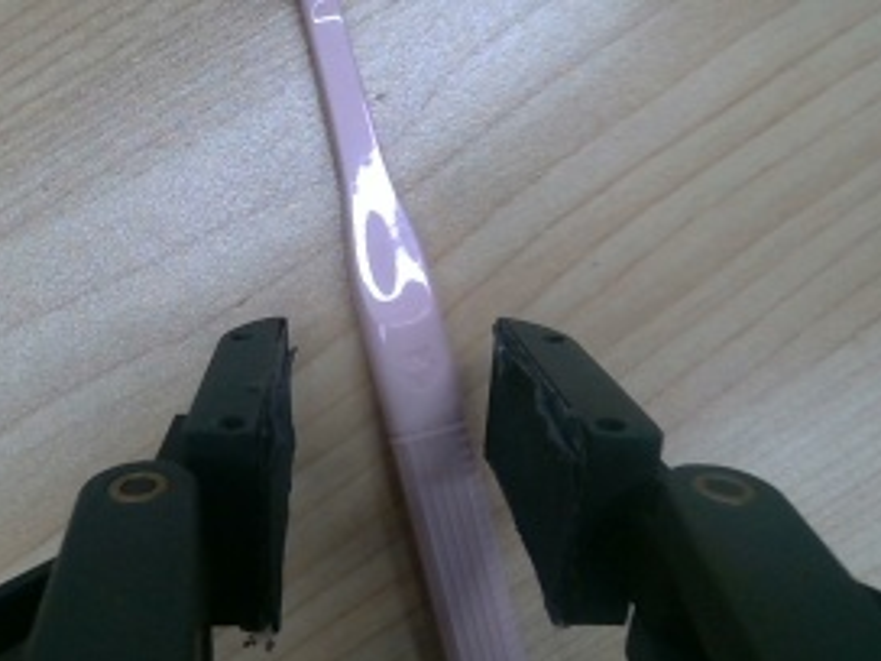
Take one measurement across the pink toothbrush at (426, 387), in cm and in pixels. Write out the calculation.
Actual span ≈ 1.3 cm
Endpoints: (379, 400), (458, 380)
Apparent span = √((458 - 379)² + (400 - 380)²) = 81 px
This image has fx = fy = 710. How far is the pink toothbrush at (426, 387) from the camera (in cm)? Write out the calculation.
Depth = focal length × actual span / apparent span = 710 × 1.3 / 81 = 11.4 cm
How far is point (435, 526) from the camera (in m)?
0.12
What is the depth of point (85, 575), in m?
0.06
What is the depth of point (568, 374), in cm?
8.4
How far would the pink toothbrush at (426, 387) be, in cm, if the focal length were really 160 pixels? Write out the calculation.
Depth = focal length × actual span / apparent span = 160 × 1.3 / 81 = 2.6 cm
